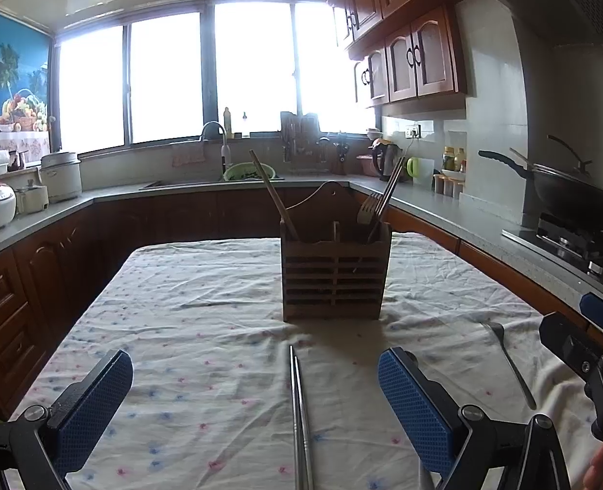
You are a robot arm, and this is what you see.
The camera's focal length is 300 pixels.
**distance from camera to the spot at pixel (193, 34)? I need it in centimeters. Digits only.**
180.7

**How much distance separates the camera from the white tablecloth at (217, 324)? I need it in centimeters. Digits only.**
39.0

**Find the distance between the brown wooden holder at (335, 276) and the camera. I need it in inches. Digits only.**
15.5

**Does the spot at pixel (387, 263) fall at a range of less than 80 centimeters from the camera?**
Yes.

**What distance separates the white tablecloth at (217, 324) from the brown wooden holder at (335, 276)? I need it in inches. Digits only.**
6.8

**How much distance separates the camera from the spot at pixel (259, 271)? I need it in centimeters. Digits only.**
56.5

